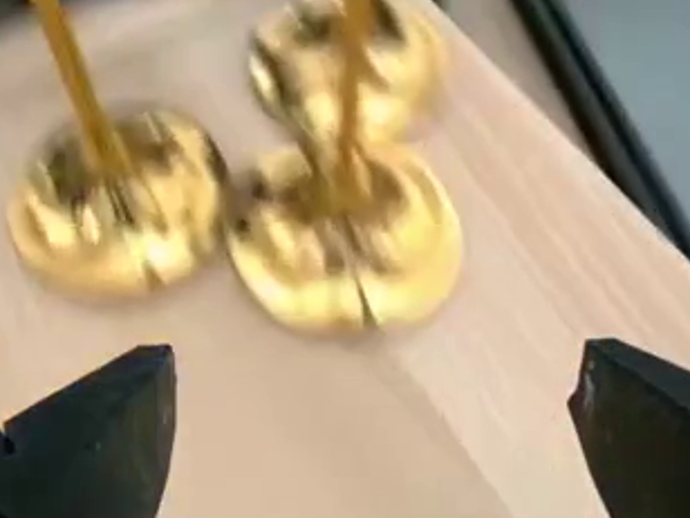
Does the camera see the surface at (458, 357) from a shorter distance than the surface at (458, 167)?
Yes.
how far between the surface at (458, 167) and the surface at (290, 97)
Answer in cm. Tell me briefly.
~5.8 centimeters
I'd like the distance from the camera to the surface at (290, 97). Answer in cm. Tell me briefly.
23.4 centimeters.
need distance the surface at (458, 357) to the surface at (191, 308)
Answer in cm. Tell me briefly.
That's roughly 7.4 centimeters.
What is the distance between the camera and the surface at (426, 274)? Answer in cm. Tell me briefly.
Its depth is about 20.5 centimeters.
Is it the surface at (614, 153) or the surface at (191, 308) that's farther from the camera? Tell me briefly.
My answer is the surface at (614, 153).
